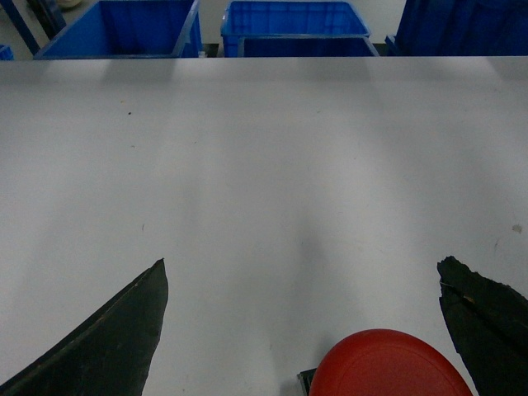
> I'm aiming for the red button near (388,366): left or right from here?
Right.
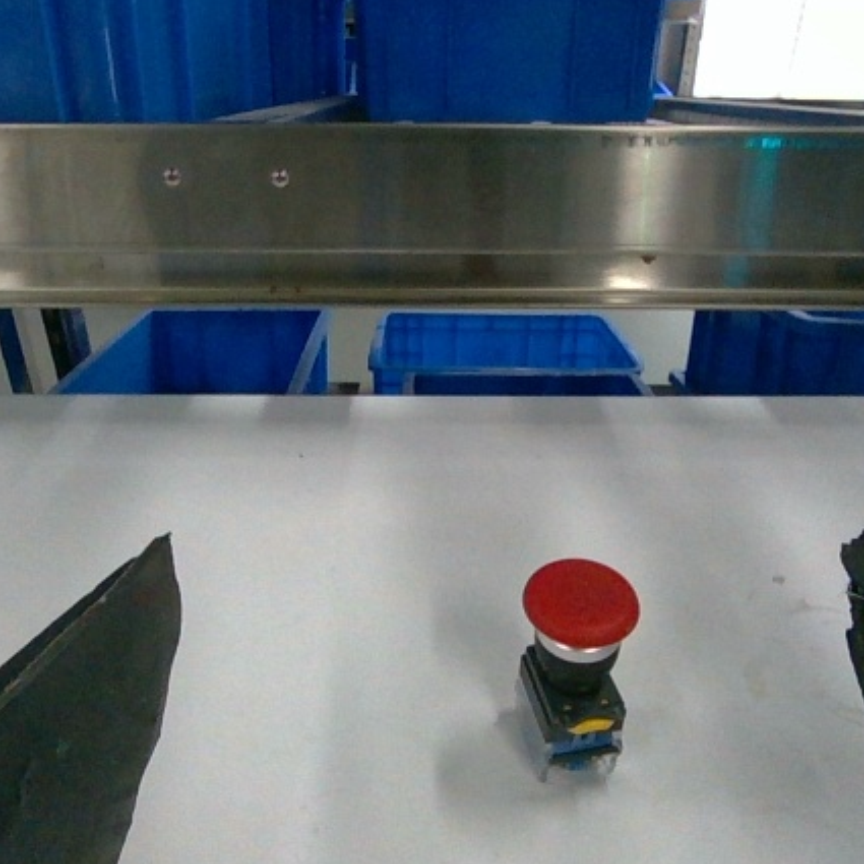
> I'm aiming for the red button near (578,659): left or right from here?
Right.
